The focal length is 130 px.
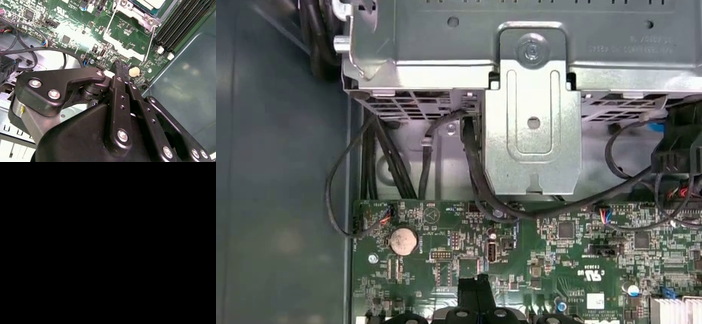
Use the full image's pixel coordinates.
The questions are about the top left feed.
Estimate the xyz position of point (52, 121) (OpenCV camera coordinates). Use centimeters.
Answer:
(-2.8, 2.1, 6.9)

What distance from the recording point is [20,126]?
7.8 centimetres

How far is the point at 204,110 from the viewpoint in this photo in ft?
0.74

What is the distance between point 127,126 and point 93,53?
16.7 cm

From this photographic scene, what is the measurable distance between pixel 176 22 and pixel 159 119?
0.497 ft

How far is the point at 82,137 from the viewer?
6.0cm

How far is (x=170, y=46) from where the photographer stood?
20.8 cm

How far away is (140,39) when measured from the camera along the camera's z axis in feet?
0.68

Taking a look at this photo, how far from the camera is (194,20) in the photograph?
18.8 cm

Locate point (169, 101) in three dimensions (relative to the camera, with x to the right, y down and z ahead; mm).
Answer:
(97, 33, 208)

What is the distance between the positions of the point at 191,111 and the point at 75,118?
0.23 meters

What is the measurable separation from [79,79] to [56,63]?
0.17 meters

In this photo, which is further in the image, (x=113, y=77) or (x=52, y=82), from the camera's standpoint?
(x=113, y=77)

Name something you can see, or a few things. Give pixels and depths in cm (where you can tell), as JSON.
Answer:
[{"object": "silvery cpu cover", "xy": [135, 13], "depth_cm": 18.1}, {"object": "thin wire lever", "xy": [148, 49]}]

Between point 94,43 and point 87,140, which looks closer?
point 87,140

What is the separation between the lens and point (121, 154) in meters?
0.06

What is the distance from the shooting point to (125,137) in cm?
6.3
